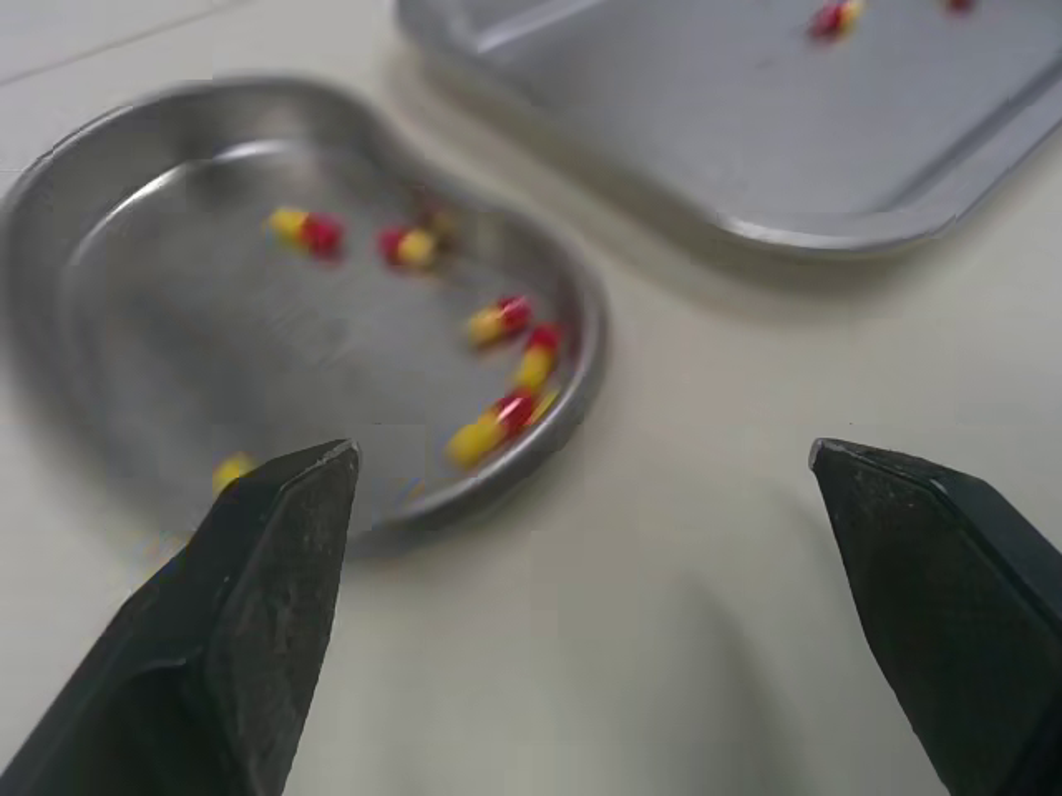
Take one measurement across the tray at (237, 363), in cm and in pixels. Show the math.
Physical size ~ 10.8 cm
Opposite edges: (118, 479), (435, 172)
Apparent size = sqrt((435 - 118)**2 + (479 - 172)**2) = 441 px
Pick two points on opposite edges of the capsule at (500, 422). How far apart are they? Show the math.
Physical size ~ 2.4 cm
Opposite edges: (454, 459), (535, 396)
Apparent size = sqrt((535 - 454)**2 + (459 - 396)**2) = 103 px
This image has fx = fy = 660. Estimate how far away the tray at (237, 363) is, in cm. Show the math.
Distance from the camera = focal length * physical size / apparent size = 660 * 10.8 / 441 = 16.2 cm
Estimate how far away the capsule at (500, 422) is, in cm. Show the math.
Distance from the camera = focal length * physical size / apparent size = 660 * 2.4 / 103 = 15.4 cm
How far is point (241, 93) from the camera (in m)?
0.203
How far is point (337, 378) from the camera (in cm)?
16.5
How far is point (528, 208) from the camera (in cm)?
20.2
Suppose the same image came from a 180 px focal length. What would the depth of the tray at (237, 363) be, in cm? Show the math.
Distance from the camera = focal length * physical size / apparent size = 180 * 10.8 / 441 = 4.4 cm
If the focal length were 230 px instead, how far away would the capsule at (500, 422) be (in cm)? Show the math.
Distance from the camera = focal length * physical size / apparent size = 230 * 2.4 / 103 = 5.4 cm
